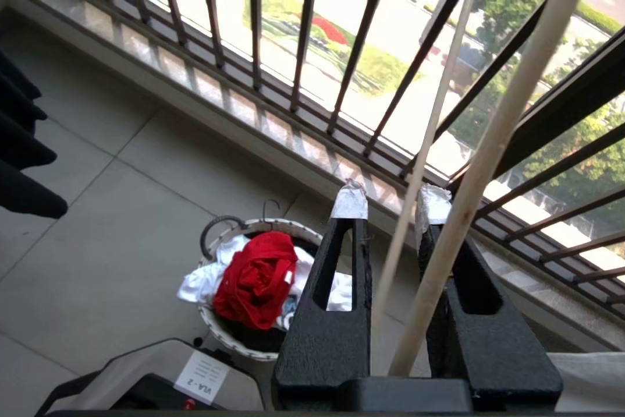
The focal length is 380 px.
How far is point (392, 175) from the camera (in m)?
1.10
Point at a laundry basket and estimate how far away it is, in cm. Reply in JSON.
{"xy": [255, 226], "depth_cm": 98.8}
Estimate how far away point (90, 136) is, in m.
1.27
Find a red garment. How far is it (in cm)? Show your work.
Position in the image: (250, 297)
Edges: (240, 322), (276, 231)
Size in the image = √((276 − 240)² + (322 − 231)²) = 98 px
Physical size ≈ 21.8 cm
Depth = focal length × physical size / size in the image = 380 × 21.8 / 98 = 84.5 cm
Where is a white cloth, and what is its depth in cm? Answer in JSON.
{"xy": [617, 382], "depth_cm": 59.9}
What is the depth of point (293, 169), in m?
1.24
